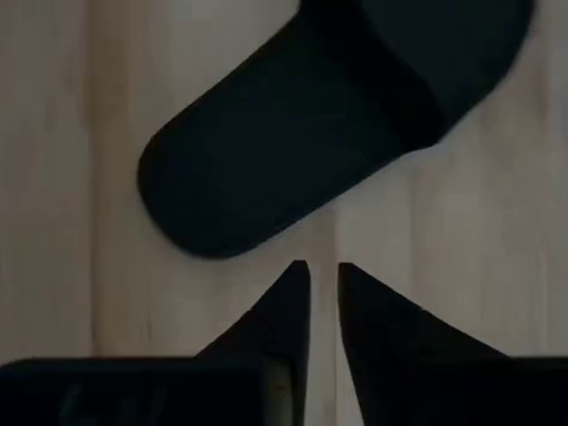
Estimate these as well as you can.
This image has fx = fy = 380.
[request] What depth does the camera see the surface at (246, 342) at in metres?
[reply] Maybe 0.06m.
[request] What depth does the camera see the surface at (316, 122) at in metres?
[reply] Maybe 0.20m.
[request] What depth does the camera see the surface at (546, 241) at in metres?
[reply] Maybe 0.23m.
